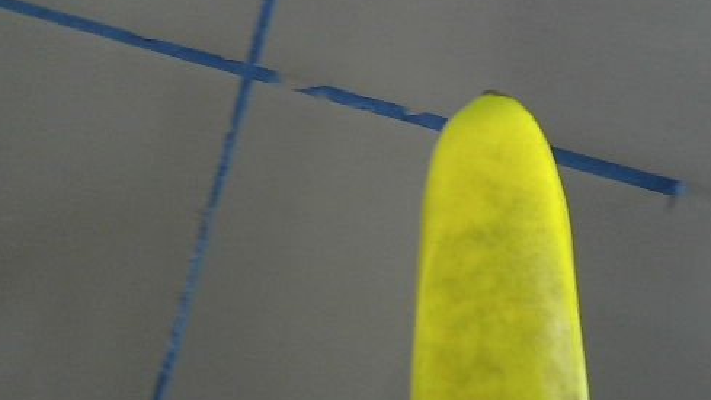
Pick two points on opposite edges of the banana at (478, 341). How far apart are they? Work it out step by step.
True span ~ 3.3 cm
Edge pixels: (414, 345), (581, 335)
Span in the image = sqrt((581 - 414)**2 + (345 - 335)**2) = 167 px
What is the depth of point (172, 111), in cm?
50.9
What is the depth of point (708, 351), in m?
0.395
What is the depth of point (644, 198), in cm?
40.8
